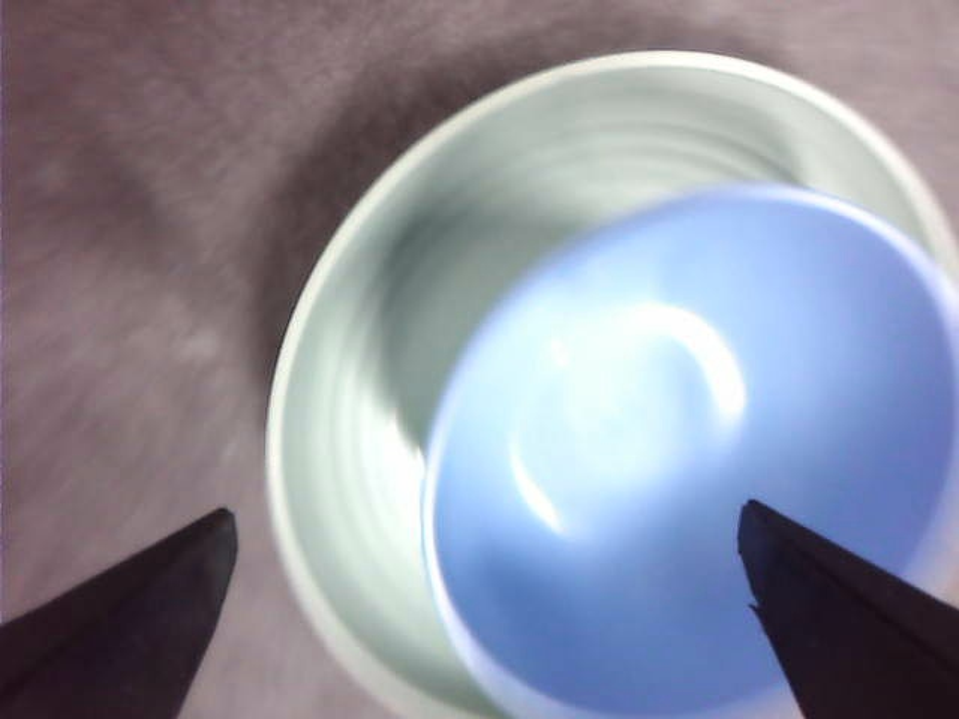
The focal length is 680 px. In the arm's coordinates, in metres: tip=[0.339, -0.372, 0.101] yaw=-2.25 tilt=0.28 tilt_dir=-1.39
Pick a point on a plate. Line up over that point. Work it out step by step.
Plate: at (375, 390)
Going straight down, the gripper lands at: (461, 454)
Gap right in the picture ≈ -0.020 m
Gap up in the picture ≈ 0.012 m
Picture right, in the arm's axes = (cos(yaw), sin(yaw)) = (cos(-2.25), sin(-2.25)) = (-0.628, -0.778)
Picture up, in the arm's axes = (-sin(yaw), cos(yaw)) = (0.778, -0.628)
Move = gap right · picture right + gap up · picture up = -0.020 · (-0.628, -0.778) + 0.012 · (0.778, -0.628) = (0.022, 0.008) m
Target = tip + move = (0.339, -0.372) + (0.022, 0.008) = (0.361, -0.364) m
Distance to move = √(0.022² + 0.008²) = 0.023 m
Already lined up (within 0.02 m)? 0.023 ≥ 0.02, so no
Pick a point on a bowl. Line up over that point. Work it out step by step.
Bowl: at (675, 480)
Going straight down, the gripper lands at: (461, 454)
Gap right in the picture ≈ 0.070 m
Gap up in the picture ≈ -0.020 m
Picture right, in the arm's axes = (cos(yaw), sin(yaw)) = (cos(-2.25), sin(-2.25)) = (-0.628, -0.778)
Picture up, in the arm's axes = (-sin(yaw), cos(yaw)) = (0.778, -0.628)
Move = gap right · picture right + gap up · picture up = 0.070 · (-0.628, -0.778) + (-0.020) · (0.778, -0.628) = (-0.060, -0.042) m
Target = tip + move = (0.339, -0.372) + (-0.060, -0.042) = (0.279, -0.414) m
Distance to move = √((-0.060)² + (-0.042)²) = 0.073 m
Already lined up (within 0.02 m)? 0.073 ≥ 0.02, so no
